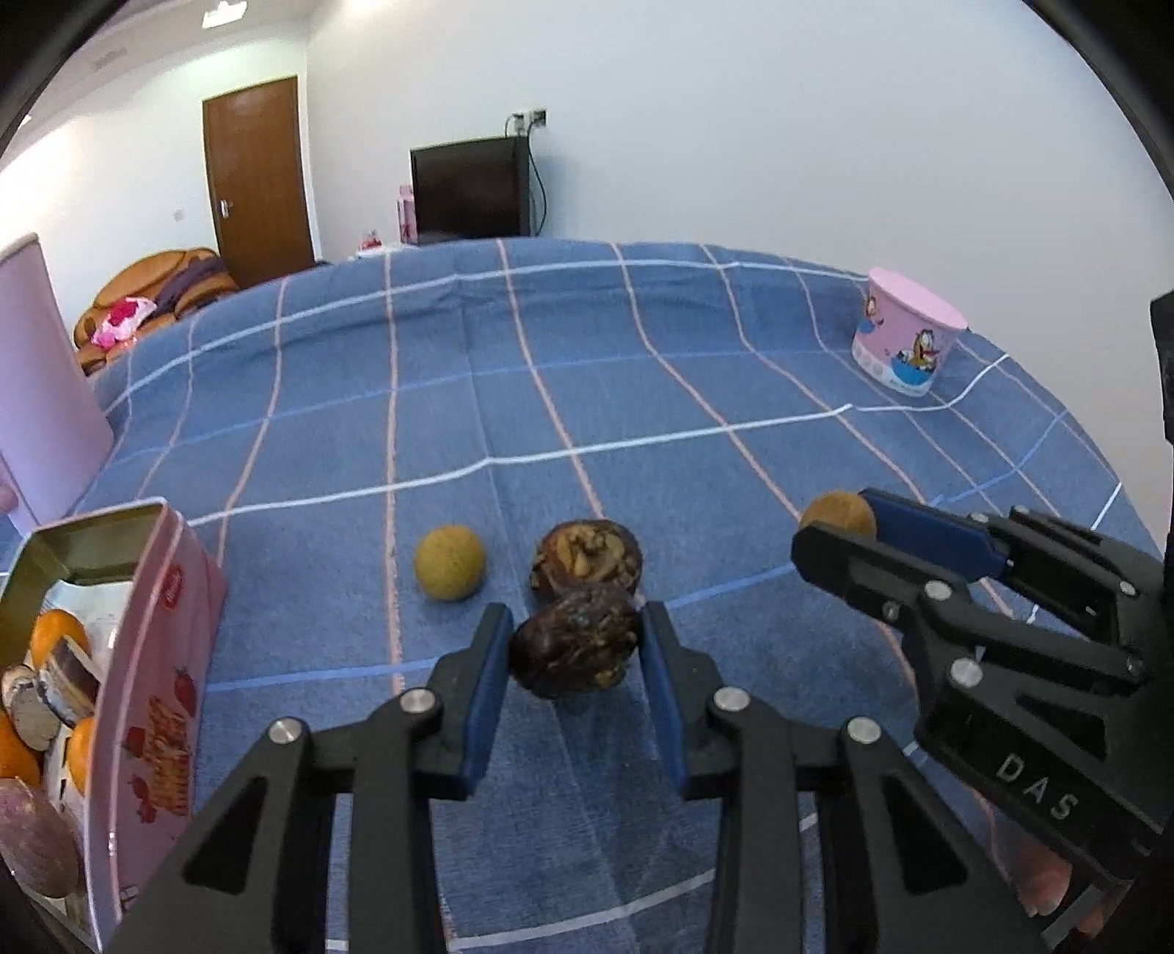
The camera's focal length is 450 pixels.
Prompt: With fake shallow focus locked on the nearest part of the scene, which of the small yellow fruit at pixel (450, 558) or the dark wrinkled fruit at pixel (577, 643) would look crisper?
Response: the dark wrinkled fruit

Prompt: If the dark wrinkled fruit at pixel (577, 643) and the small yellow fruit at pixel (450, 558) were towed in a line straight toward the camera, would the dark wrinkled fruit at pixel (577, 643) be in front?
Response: yes

